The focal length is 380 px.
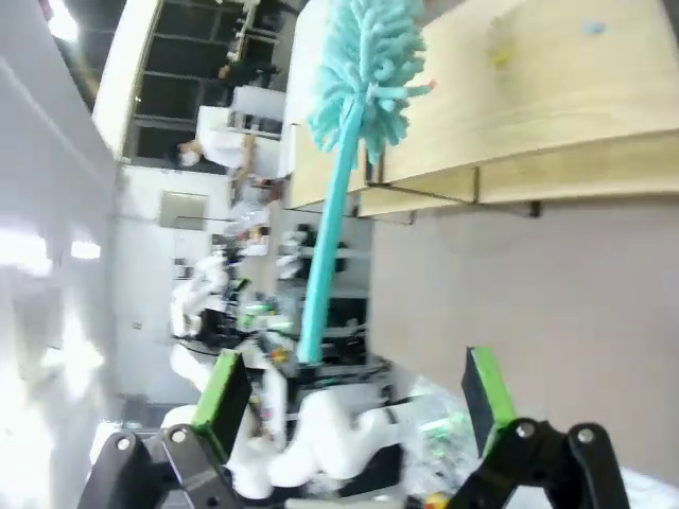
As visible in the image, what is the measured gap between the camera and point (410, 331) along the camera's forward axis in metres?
0.991

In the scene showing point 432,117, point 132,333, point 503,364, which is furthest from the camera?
point 132,333

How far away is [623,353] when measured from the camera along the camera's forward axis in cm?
46.1

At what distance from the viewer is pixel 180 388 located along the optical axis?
5793 mm

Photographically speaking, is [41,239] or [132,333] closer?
[41,239]

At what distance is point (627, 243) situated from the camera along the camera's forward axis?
0.468m

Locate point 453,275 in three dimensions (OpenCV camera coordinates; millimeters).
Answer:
(259, 29, 846)

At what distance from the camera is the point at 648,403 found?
0.406 meters

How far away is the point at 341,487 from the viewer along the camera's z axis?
2.103m

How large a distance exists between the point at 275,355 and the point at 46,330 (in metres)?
2.048

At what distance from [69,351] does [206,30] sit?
193.68 inches

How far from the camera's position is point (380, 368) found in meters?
2.535

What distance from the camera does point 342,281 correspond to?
10.345ft

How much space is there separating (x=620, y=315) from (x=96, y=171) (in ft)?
16.542

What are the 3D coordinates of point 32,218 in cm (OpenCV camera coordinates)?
(-230.6, -32.6, 220.4)

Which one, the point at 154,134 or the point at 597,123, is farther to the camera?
the point at 154,134

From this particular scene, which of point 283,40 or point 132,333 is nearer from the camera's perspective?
point 283,40

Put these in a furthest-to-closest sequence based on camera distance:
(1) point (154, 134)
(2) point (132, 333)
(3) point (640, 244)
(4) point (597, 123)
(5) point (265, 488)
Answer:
(2) point (132, 333) > (1) point (154, 134) > (5) point (265, 488) > (3) point (640, 244) > (4) point (597, 123)

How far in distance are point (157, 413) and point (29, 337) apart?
3.578 metres

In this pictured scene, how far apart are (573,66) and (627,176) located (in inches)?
7.48

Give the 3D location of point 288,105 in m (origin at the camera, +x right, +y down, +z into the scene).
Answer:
(-0.312, -0.947, 2.167)

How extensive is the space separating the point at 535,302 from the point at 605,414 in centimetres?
24.3

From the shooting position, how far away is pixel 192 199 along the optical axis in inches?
226.49
